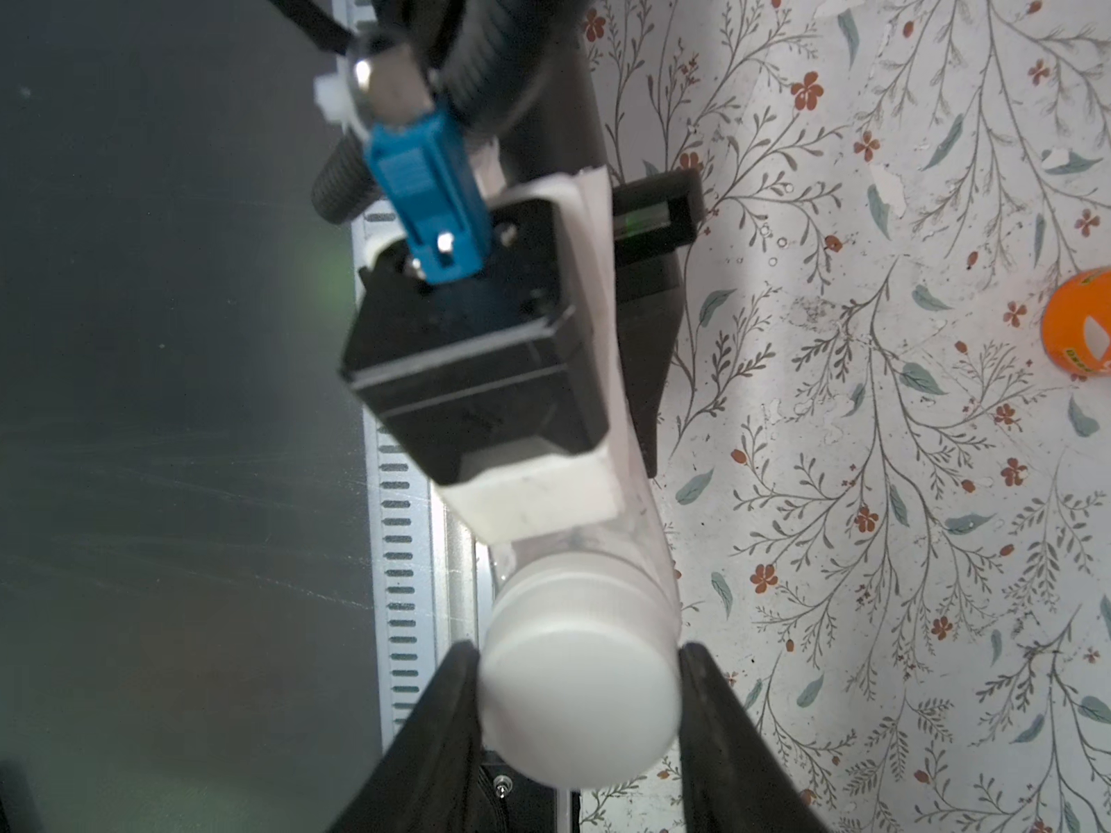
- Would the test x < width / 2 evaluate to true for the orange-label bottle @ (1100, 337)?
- no
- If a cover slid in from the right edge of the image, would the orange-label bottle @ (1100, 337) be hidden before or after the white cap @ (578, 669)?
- before
